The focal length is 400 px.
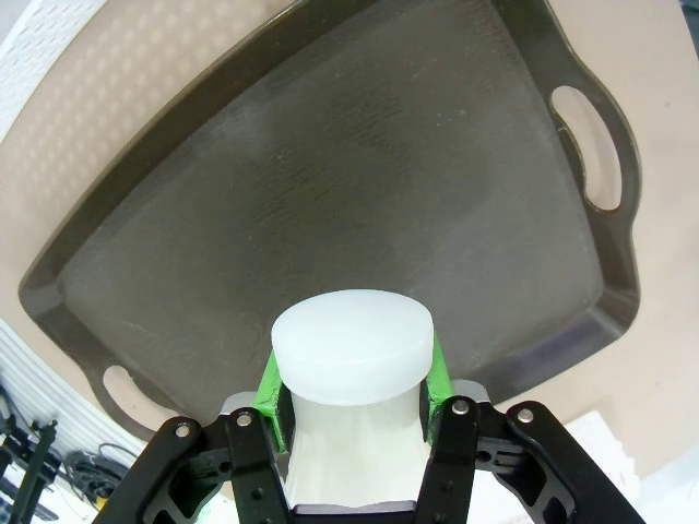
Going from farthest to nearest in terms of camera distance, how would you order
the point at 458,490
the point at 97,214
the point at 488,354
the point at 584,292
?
1. the point at 488,354
2. the point at 584,292
3. the point at 97,214
4. the point at 458,490

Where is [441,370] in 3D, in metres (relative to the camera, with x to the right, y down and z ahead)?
(0.030, 0.032, 0.124)

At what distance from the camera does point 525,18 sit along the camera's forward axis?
0.152 m

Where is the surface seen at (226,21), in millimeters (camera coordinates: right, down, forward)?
(-64, -128, 167)

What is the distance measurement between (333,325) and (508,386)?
21.3 cm

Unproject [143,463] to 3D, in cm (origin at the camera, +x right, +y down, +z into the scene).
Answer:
(-5.3, 4.9, 8.2)

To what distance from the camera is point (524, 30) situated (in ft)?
0.520

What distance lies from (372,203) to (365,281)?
5.2cm

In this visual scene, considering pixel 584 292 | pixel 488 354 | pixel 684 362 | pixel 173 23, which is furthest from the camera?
pixel 684 362

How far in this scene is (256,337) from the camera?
0.273 meters

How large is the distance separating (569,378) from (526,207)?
7.22 inches

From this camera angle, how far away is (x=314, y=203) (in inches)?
8.71

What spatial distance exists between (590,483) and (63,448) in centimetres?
94.4

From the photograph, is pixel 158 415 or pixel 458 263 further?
pixel 158 415

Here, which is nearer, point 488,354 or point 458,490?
point 458,490

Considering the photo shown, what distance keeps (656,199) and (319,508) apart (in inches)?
11.15

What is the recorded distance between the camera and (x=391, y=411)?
0.373 feet

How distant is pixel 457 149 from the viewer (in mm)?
204

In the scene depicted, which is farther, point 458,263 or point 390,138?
point 458,263

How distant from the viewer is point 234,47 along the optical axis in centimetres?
17.5

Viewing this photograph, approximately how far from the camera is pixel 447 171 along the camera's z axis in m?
0.211

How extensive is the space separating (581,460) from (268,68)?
0.668 feet

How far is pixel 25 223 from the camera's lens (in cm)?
22.3
